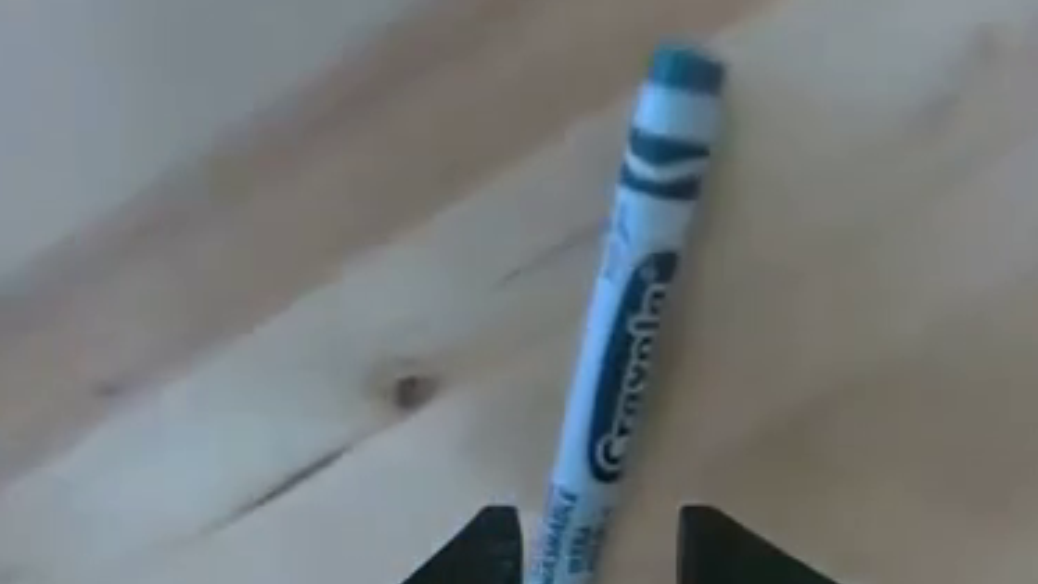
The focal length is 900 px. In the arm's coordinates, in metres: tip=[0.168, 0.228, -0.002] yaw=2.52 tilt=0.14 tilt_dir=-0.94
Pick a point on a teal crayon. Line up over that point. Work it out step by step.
Teal crayon: at (621, 365)
Going straight down, the gripper lands at: (610, 539)
Gap right in the image ~ 0.001 m
Gap up in the image ~ 0.023 m
Image right, in the arm's axes = (cos(yaw), sin(yaw)) = (cos(2.52), sin(2.52)) = (-0.813, 0.582)
Image up, in the arm's axes = (-sin(yaw), cos(yaw)) = (-0.582, -0.813)
Move = gap right * image right + gap up * image up = 0.001 * (-0.813, 0.582) + 0.023 * (-0.582, -0.813) = (-0.014, -0.018) m
New position = tip + move = (0.168, 0.228) + (-0.014, -0.018) = (0.154, 0.210) m
Length of the move = sqrt((-0.014)**2 + (-0.018)**2) = 0.023 m
Lined up already (within 0.02 m)? 0.023 >= 0.02, so no
